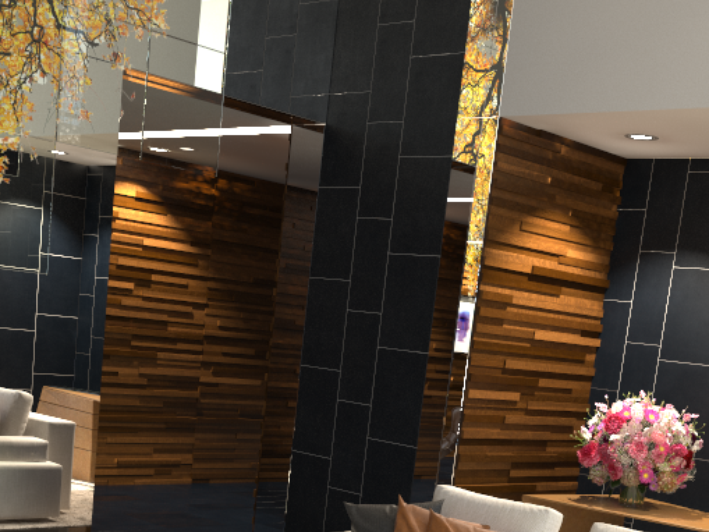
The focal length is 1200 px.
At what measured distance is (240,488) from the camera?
11.0m

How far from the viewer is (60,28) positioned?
5.53 meters

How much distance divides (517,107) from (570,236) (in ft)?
3.27

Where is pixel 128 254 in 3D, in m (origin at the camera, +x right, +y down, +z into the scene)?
(-1.90, -0.08, 10.45)

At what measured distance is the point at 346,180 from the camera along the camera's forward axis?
779 centimetres

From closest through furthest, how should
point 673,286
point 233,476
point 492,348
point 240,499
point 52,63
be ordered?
point 52,63, point 492,348, point 673,286, point 240,499, point 233,476

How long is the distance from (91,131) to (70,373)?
62.1 inches

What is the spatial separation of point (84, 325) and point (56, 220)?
1.86 feet

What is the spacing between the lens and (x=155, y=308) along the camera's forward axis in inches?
420

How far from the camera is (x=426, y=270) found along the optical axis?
7246mm

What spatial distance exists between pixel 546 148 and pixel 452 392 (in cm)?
150

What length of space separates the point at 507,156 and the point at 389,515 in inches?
93.1

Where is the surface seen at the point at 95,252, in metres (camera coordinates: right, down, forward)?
(-1.41, -0.06, 6.76)

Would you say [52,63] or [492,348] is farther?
[492,348]

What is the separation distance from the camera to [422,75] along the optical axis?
24.4 ft

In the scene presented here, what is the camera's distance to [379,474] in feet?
24.0

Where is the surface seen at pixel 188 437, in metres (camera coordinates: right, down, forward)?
(-1.52, 1.54, 10.95)

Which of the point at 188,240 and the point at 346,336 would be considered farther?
the point at 188,240

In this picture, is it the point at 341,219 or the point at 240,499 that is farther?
the point at 240,499

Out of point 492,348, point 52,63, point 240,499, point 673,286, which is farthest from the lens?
point 240,499

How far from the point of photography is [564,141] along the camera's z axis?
7.42 meters

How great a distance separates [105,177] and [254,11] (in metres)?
1.42

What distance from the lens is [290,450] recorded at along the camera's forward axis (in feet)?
25.9
